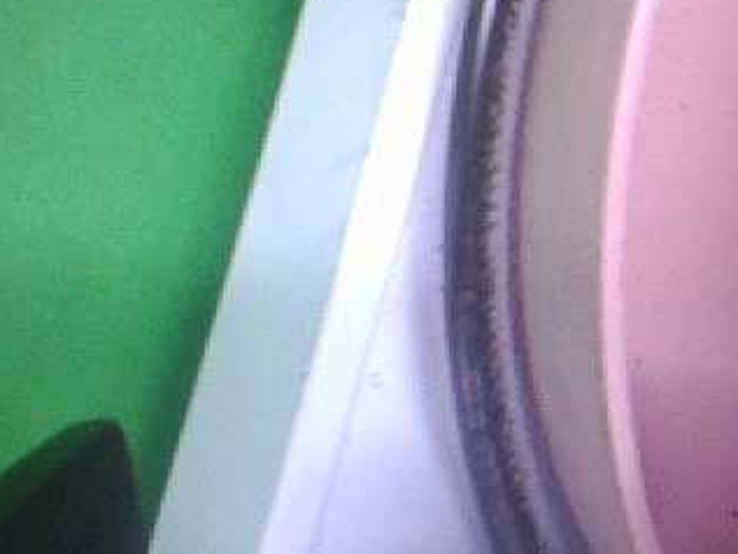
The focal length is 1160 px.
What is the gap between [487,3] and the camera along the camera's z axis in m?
0.153

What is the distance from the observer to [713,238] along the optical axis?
186 millimetres

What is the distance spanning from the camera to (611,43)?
0.428 feet

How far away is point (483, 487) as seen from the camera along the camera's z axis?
0.170 meters

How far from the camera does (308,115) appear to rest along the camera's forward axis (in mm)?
171

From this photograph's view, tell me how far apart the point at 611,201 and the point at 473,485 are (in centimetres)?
5.9

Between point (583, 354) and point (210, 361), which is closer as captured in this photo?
point (583, 354)

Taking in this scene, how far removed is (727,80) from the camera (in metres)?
0.181

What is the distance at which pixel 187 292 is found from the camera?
0.198 metres

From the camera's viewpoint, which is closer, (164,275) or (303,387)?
(303,387)

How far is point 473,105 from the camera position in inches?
6.12

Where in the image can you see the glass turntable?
(515, 252)

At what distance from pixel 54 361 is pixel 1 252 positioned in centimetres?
1.9

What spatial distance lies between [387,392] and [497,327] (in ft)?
0.059

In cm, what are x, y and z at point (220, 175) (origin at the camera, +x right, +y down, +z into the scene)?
(-2.4, -1.7, 19.7)

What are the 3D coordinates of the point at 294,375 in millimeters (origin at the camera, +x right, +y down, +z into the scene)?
(-10, 13, 161)
